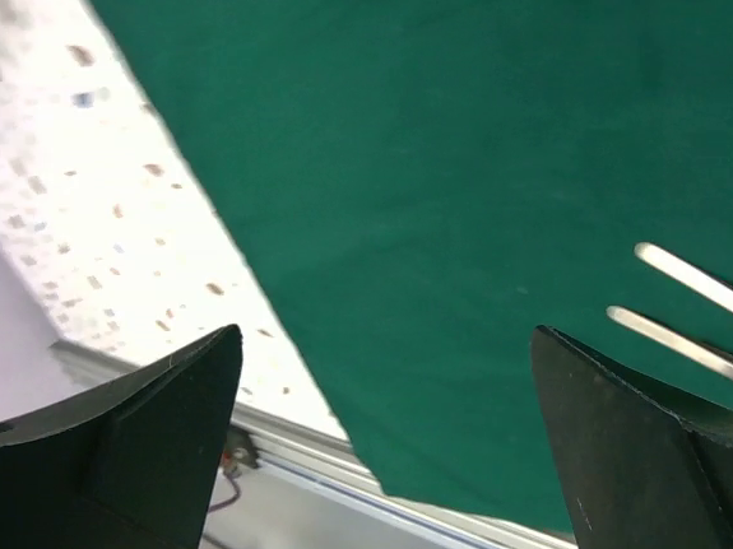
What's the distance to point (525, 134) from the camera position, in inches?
Its depth is about 9.1 inches.
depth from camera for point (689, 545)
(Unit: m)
I'd say 0.070 meters.
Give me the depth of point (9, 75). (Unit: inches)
16.5 inches from the camera.
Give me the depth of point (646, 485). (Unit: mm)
It's about 81 millimeters away.
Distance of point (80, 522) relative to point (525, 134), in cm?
Looks like 21.9 centimeters.
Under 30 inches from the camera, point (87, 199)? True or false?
true
